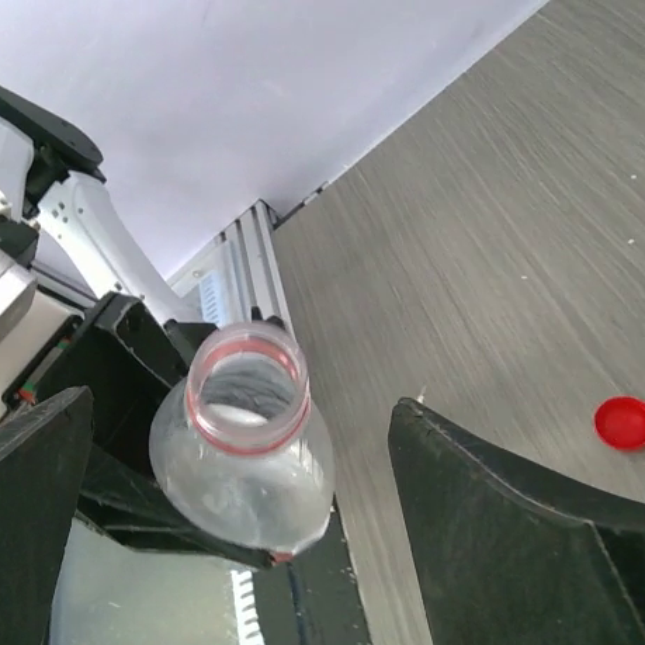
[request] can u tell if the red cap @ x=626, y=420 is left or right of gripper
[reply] Confirmed: right.
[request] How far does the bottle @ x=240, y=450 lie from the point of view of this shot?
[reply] Approximately 13.4 cm.
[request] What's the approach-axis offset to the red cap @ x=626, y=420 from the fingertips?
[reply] The red cap @ x=626, y=420: 9.6 cm.
